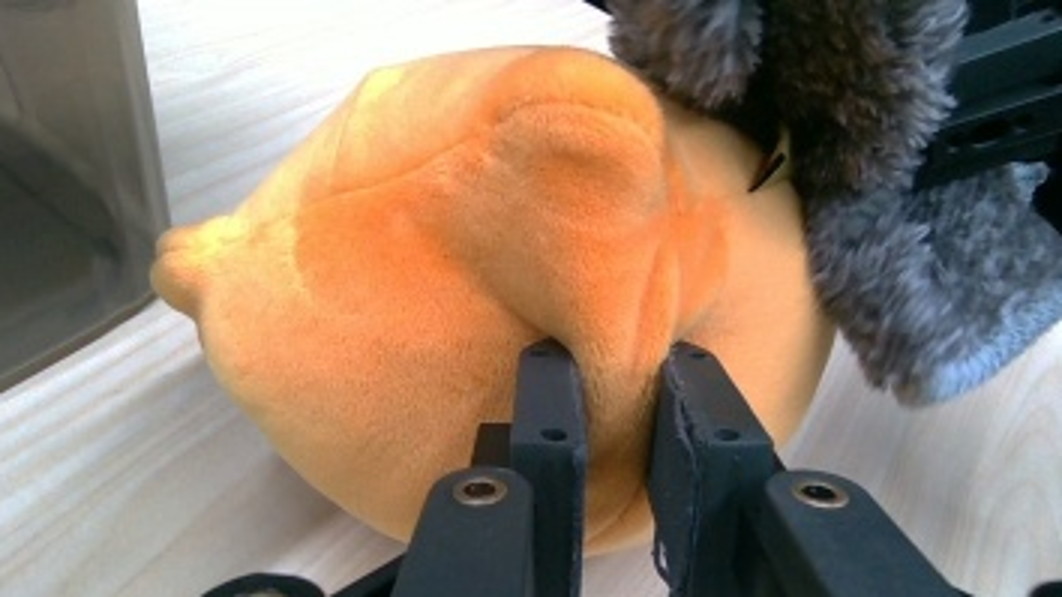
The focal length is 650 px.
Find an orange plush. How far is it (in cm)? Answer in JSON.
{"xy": [511, 205], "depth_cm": 9.4}
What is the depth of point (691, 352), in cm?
10.3
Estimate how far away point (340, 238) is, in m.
0.11
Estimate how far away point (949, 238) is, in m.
0.12
